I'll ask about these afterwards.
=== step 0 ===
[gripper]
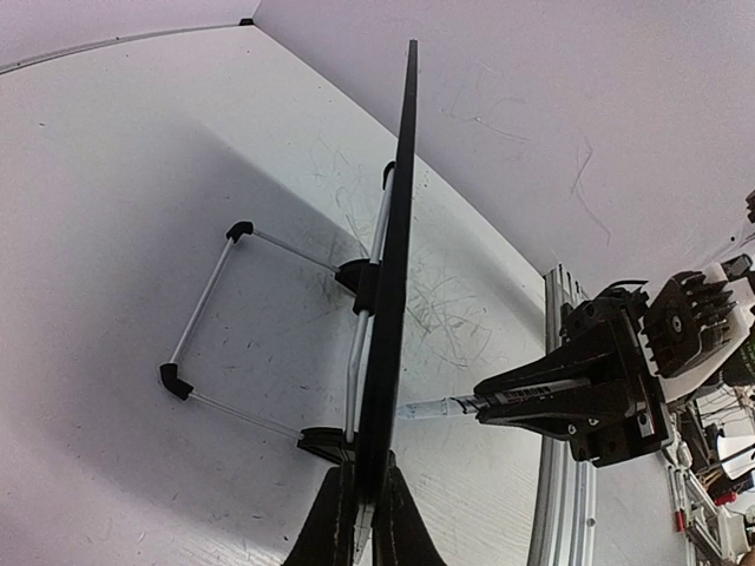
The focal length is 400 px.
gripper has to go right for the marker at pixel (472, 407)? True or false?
true
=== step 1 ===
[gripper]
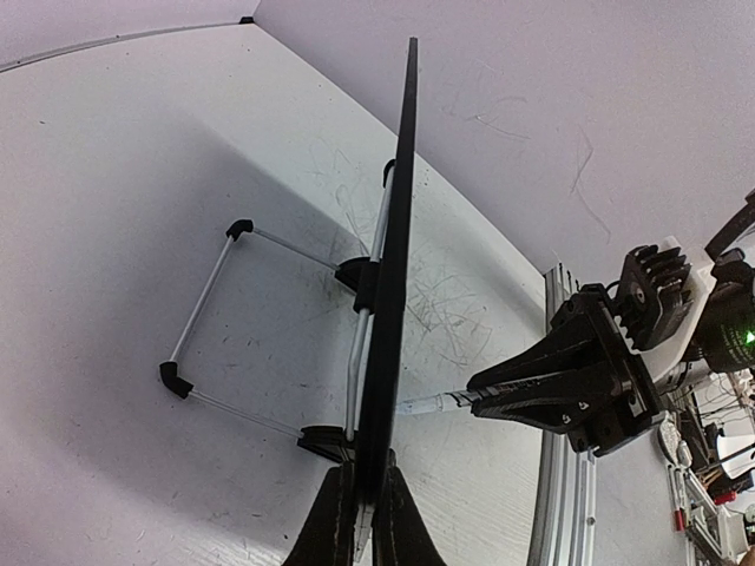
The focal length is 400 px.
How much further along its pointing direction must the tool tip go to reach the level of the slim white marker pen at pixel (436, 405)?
Approximately 9.7 cm.
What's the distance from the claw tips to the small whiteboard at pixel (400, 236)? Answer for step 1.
Estimated at 6.2 cm.
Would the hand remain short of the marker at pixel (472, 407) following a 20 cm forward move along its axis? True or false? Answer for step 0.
false
